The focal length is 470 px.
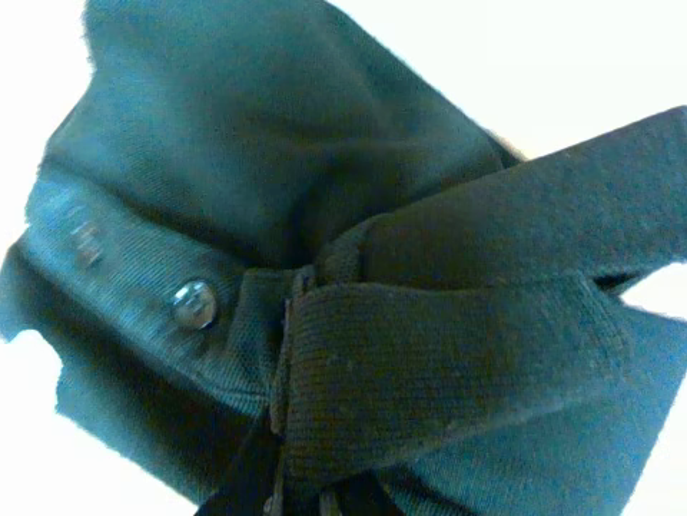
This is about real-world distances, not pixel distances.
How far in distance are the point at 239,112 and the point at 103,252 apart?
2.74 inches

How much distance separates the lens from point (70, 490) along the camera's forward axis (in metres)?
0.24

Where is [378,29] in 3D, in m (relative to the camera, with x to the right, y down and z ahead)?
(0.012, -0.082, 0.168)

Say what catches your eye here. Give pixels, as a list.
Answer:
- pale button [192,301]
- gathered dark fabric [418,285]

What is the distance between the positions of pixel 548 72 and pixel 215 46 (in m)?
0.12

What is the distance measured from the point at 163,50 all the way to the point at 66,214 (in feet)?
0.23

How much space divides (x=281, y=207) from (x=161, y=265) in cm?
4.6

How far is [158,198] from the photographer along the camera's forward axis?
163 mm

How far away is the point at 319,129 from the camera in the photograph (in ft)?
0.54

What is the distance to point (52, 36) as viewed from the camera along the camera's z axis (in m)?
0.17

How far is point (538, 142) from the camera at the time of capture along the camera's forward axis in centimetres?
18.1

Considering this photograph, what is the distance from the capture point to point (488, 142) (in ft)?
0.57

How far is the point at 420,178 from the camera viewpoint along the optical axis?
0.16m

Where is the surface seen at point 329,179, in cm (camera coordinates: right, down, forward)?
(-0.5, -2.7, 16.2)

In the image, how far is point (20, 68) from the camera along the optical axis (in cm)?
17.2
